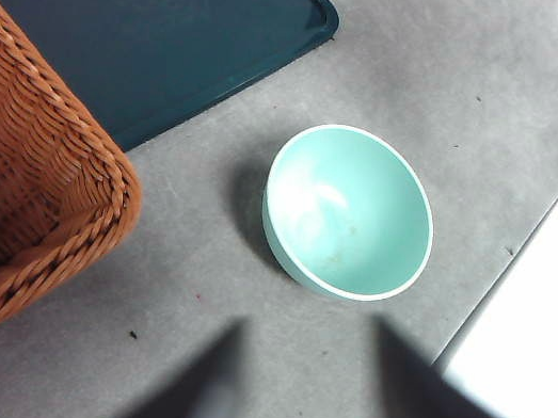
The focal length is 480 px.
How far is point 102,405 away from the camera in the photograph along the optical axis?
26.7 centimetres

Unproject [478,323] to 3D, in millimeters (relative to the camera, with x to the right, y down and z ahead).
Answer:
(160, 92, 380)

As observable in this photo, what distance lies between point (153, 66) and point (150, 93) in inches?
0.88

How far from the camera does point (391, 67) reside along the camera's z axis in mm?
450

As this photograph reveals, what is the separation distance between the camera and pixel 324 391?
314 mm

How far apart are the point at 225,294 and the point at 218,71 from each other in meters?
0.169

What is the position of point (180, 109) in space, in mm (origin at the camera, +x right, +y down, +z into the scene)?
(-68, -70, 346)

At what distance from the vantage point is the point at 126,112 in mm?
330

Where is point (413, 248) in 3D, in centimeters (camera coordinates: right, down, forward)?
(9.3, 2.8, 33.0)

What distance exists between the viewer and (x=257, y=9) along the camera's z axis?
408mm

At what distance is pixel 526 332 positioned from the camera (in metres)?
0.393

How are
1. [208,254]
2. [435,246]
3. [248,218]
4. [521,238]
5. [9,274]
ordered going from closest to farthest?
[9,274]
[208,254]
[248,218]
[435,246]
[521,238]

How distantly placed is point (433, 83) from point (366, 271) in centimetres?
22.4

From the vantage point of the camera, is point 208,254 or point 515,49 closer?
point 208,254

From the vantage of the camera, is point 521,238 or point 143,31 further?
point 521,238

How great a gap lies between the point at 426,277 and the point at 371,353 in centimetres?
8.1

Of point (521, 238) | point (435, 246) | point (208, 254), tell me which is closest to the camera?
point (208, 254)

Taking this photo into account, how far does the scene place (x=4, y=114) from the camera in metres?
0.277

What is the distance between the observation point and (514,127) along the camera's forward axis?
48.6 cm

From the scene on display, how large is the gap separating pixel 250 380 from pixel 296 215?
11.8 centimetres

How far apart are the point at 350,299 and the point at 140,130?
17.6 cm

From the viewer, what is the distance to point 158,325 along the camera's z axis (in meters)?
0.292
